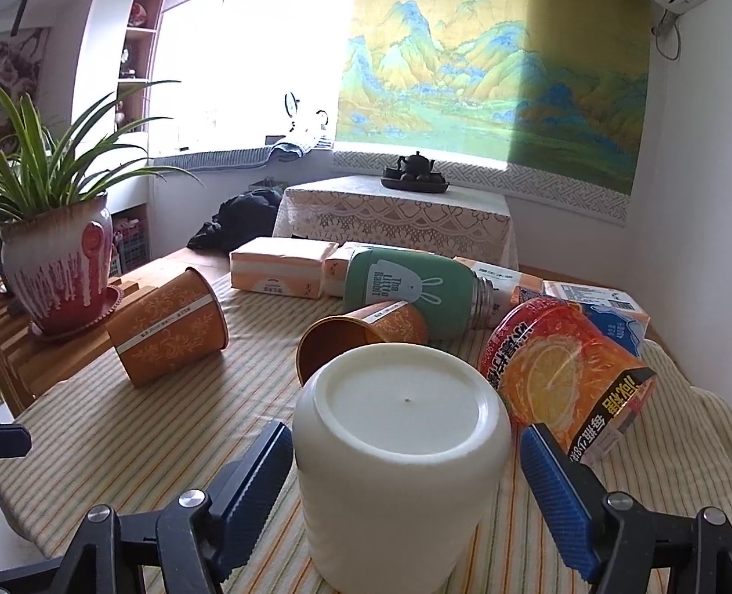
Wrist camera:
<question>Determine whether the green bottle located at (409, 289) or the white cup located at (397, 468) is closer to the camera.
Options: the white cup | the green bottle</question>
<answer>the white cup</answer>
<question>nearer the camera? the orange jar located at (566, 382) or the spot at pixel (526, 537)
Options: the orange jar located at (566, 382) | the spot at pixel (526, 537)</question>
<answer>the spot at pixel (526, 537)</answer>
<question>which of the striped tablecloth located at (131, 451) and the spot at pixel (544, 178) does the camera see from farther away
Options: the striped tablecloth located at (131, 451) | the spot at pixel (544, 178)</question>
<answer>the spot at pixel (544, 178)</answer>
<question>Tell me the distance between the camera and the spot at pixel (189, 339).
Options: 24.2 cm | 15.5 cm</question>
<answer>24.2 cm</answer>
<question>From the camera, how far is the spot at pixel (547, 323)?
Options: 19.6 cm | 35.8 cm | 10.7 cm</question>
<answer>19.6 cm</answer>
<question>Looking at this photo, what's the depth of the spot at pixel (641, 459)?
Options: 52.8 cm | 26.0 cm | 37.0 cm | 18.2 cm</question>
<answer>18.2 cm</answer>
<question>For the spot at pixel (271, 69) and the spot at pixel (147, 502), which is farther from the camera?
Options: the spot at pixel (147, 502) | the spot at pixel (271, 69)</question>
<answer>the spot at pixel (271, 69)</answer>
<question>how far is it the white cup located at (397, 468) to the striped tablecloth located at (131, 451)
Options: 4.2 cm | 9.0 cm | 19.3 cm</question>
<answer>19.3 cm</answer>
